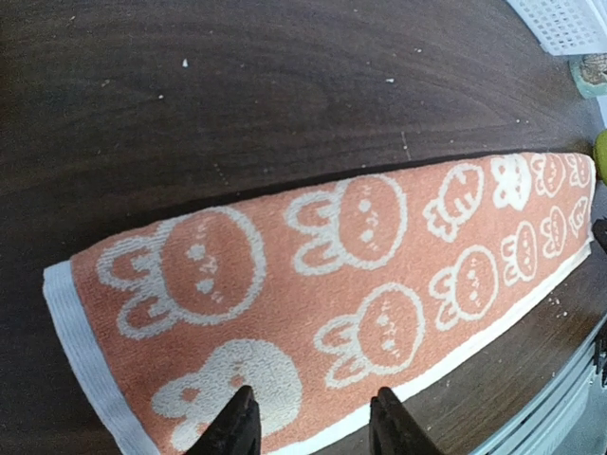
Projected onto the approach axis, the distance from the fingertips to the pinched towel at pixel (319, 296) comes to 5.6 centimeters.
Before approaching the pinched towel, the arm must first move 0.2 centimeters to the right and 0.4 centimeters up.
